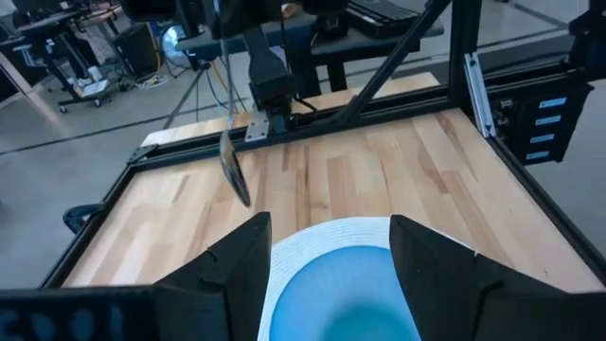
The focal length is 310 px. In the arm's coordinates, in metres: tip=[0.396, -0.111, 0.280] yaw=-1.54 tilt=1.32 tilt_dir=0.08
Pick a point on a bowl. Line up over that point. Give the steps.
Bowl: at (346, 303)
Where the gripper would land: below the image
Offset right in the image ≈ -0.009 m
Offset up in the image ≈ 0.127 m
Image right, in the arm's axes = (cos(yaw), sin(yaw)) = (cos(-1.54), sin(-1.54)) = (0.031, -1.000)
Image up, in the arm's axes = (-sin(yaw), cos(yaw)) = (1.000, 0.031)
Move = offset right * image right + offset up * image up = -0.009 * (0.031, -1.000) + 0.127 * (1.000, 0.031) = (0.127, 0.013) m
New position = tip + move = (0.396, -0.111) + (0.127, 0.013) = (0.523, -0.098) m
Distance to move = sqrt(0.127^2 + 0.013^2) = 0.128 m
Lined up to begin with (within 0.02 m)? 0.128 >= 0.02, so no
